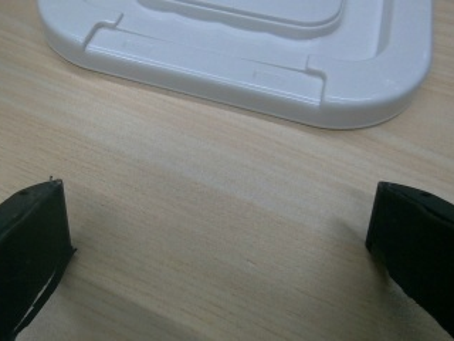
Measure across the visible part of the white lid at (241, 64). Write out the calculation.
Physical span: about 13.7 cm
Edges: (77, 64), (429, 64)
Apparent span = 429 - 77 = 352 px
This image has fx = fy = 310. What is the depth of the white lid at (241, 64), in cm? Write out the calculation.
Distance = focal length * physical span / apparent span = 310 * 13.7 / 352 = 12.1 cm
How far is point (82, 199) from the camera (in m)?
0.104
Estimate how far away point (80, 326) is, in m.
0.087
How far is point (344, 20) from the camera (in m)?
0.134
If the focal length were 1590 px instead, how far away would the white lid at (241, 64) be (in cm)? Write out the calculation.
Distance = focal length * physical span / apparent span = 1590 * 13.7 / 352 = 61.9 cm
